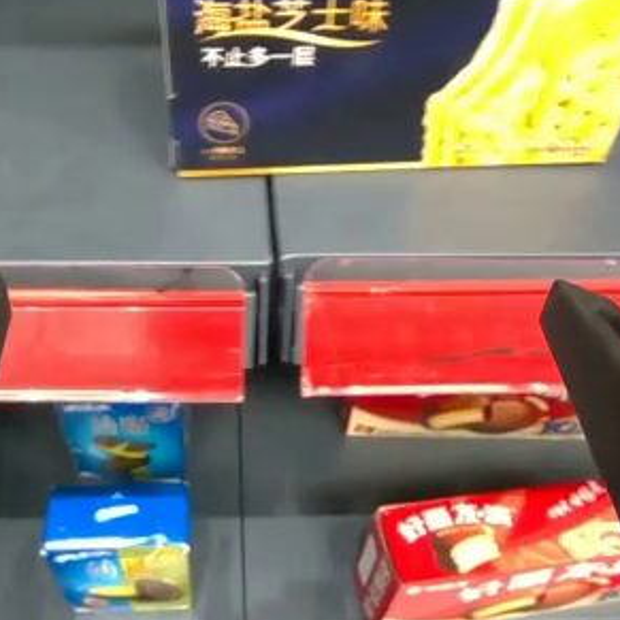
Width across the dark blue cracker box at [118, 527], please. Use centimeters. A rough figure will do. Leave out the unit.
9

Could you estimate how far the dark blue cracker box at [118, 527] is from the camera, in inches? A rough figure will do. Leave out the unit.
18

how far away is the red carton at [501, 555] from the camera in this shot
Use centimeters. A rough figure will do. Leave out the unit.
46

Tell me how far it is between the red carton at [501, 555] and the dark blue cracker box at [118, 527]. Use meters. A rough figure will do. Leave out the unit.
0.26

